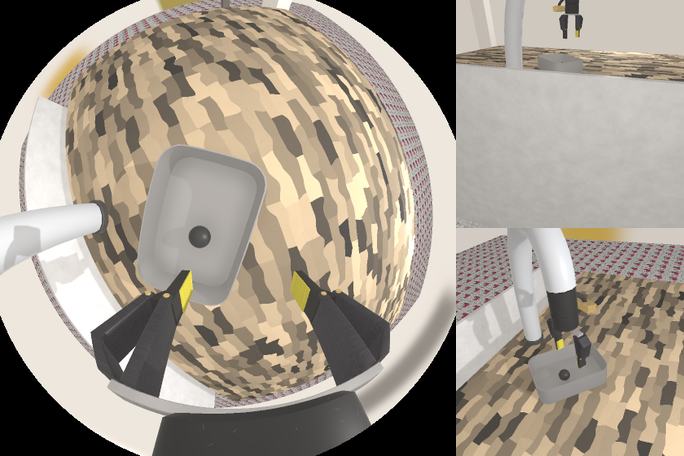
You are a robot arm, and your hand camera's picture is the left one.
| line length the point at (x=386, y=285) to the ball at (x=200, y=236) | 29.2 inches |
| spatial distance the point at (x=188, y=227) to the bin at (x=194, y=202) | 2.0 inches |
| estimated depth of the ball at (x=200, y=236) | 10.3 inches |
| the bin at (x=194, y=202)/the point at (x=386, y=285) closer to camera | the bin at (x=194, y=202) |
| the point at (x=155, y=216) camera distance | 10.7 inches |
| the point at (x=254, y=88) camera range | 9.8 inches |
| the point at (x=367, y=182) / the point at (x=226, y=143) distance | 15.4 inches |
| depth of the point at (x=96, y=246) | 12.4 inches |
